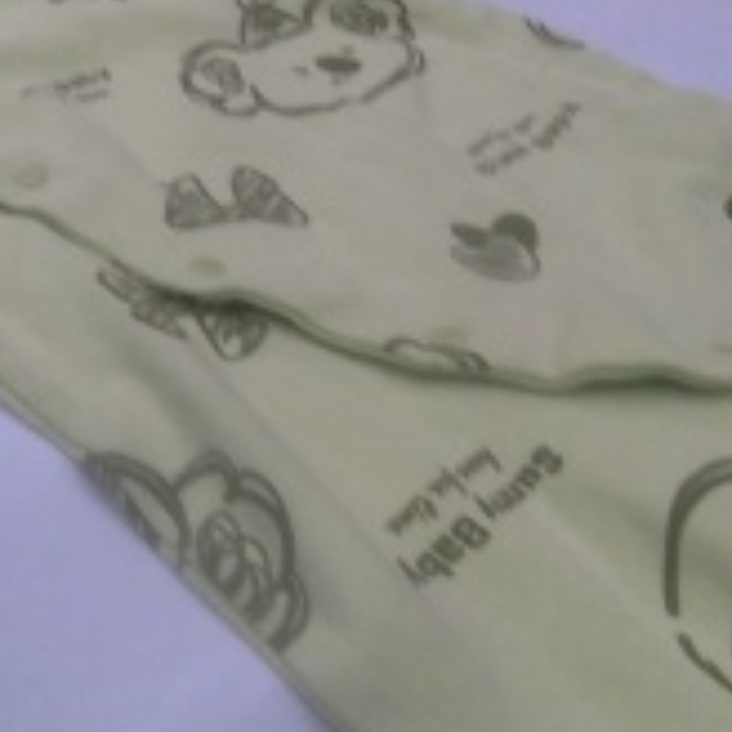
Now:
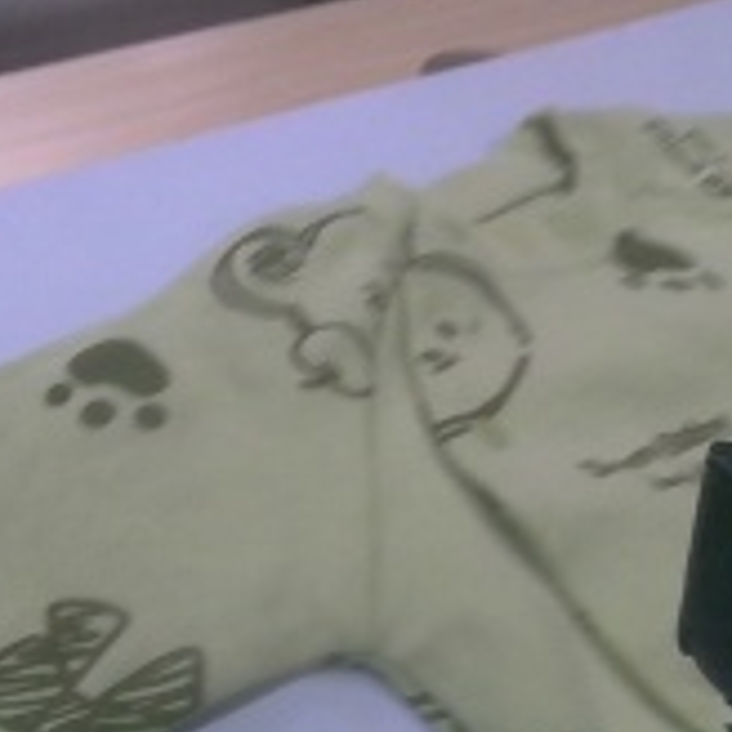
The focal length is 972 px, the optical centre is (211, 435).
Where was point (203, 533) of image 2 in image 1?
out of view
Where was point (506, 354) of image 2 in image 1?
out of view
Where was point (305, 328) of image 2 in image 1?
out of view
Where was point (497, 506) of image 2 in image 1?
out of view
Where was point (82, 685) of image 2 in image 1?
out of view
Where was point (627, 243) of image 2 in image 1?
out of view
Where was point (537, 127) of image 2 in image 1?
out of view
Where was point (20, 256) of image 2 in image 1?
out of view
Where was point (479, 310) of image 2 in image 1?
out of view
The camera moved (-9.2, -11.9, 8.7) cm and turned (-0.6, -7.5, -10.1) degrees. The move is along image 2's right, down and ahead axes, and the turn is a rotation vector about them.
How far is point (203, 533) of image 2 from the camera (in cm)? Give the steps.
Match in image 1: out of view, so can't triangulate
Depth ≈ 19.5 cm
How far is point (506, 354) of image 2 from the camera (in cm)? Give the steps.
Match in image 1: out of view, so can't triangulate
Depth ≈ 22.9 cm
